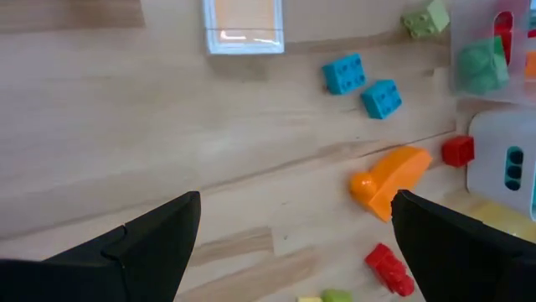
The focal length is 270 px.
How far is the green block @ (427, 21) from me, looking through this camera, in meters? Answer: Close to 0.281 m.
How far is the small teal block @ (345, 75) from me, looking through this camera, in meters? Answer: Close to 0.264 m.
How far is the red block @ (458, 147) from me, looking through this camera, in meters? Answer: Close to 0.345 m.
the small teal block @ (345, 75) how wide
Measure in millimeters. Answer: 38 mm wide.
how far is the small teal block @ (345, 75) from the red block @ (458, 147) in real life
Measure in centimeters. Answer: Straight line: 19.8 cm.
